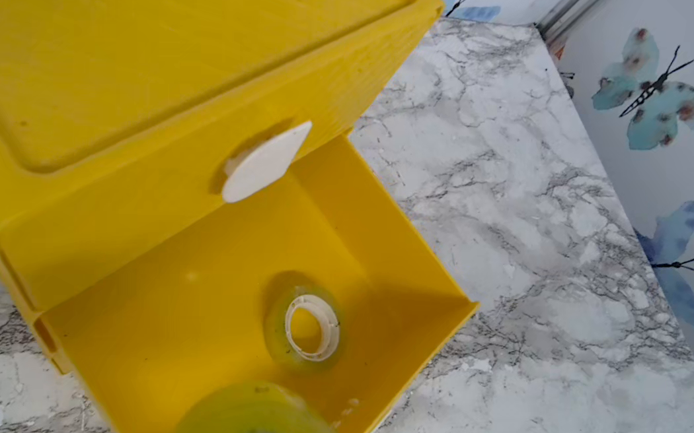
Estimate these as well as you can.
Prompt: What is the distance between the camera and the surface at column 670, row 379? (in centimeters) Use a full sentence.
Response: The surface at column 670, row 379 lies at roughly 53.6 centimetres from the camera.

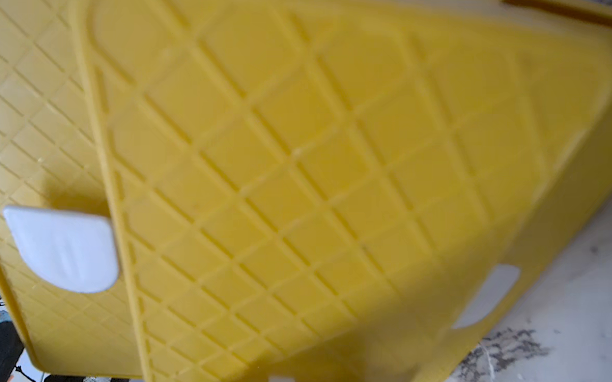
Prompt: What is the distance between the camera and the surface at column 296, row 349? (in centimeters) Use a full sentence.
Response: The surface at column 296, row 349 lies at roughly 7.9 centimetres from the camera.

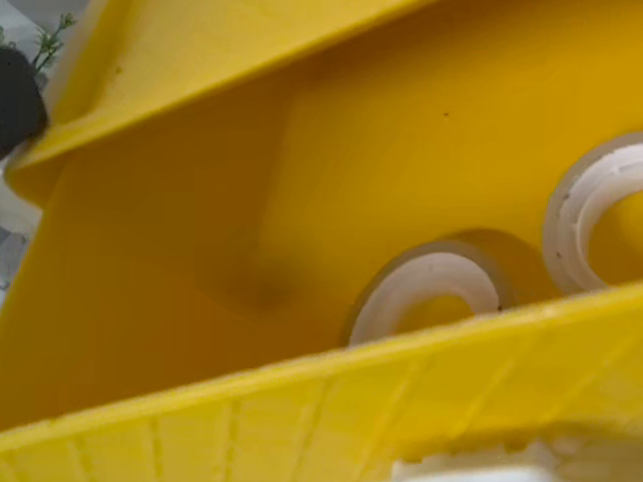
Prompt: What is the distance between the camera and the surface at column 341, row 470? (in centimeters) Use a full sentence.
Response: The surface at column 341, row 470 lies at roughly 11.6 centimetres from the camera.

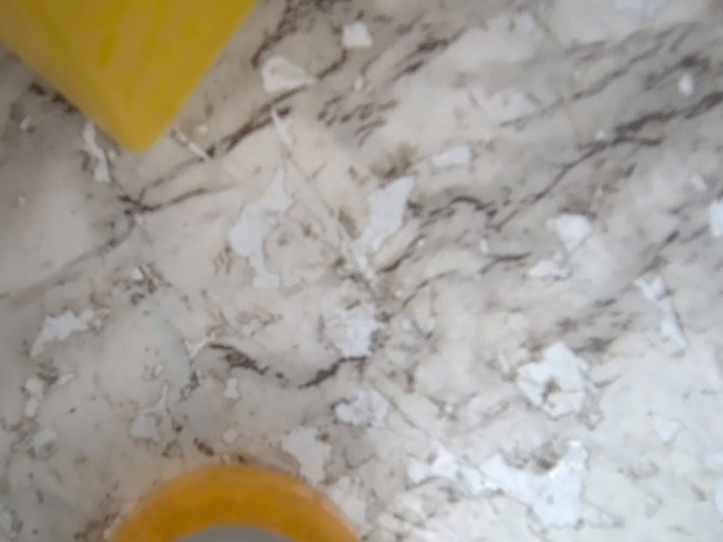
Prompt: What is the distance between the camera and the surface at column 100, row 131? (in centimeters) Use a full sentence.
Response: The surface at column 100, row 131 lies at roughly 8.3 centimetres from the camera.

